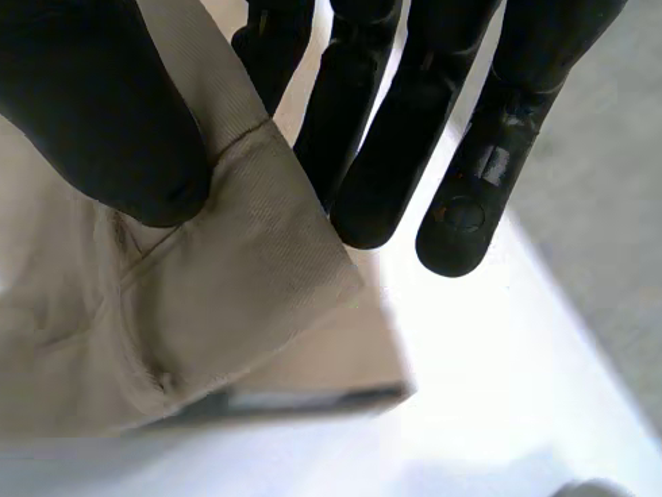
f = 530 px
What's the length of the vector from point x=22, y=396 to point x=570, y=430, in cm? Reply in plain English. ~45.4 cm
In this image, which is closer: point x=238, y=484 or point x=569, y=389? Reply in plain English. Point x=238, y=484 is nearer the lens.
Compare the depth of point x=570, y=430 and point x=246, y=459; which is closer to the camera? Reply in plain English. Going with point x=246, y=459.
Guess how far point x=22, y=396 is from the lens. Report lengths in cm. Reply in plain English. About 18.8 cm from the camera.
